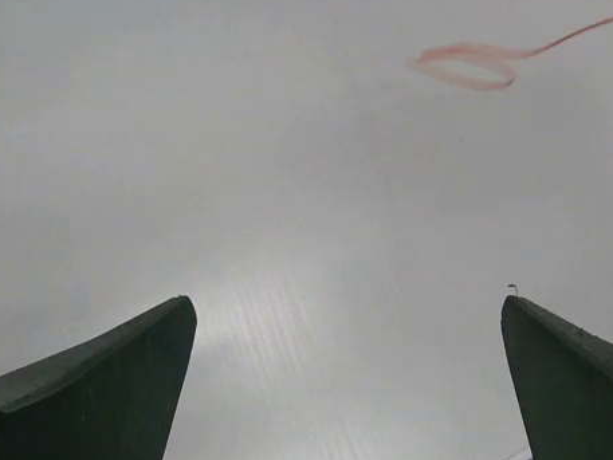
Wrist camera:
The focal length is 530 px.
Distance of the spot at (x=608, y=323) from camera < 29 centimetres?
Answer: No
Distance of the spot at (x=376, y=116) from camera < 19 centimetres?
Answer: No
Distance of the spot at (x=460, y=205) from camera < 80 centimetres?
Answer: Yes
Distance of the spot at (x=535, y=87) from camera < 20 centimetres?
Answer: No
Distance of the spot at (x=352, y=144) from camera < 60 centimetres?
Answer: Yes
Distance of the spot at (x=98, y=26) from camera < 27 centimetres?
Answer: No
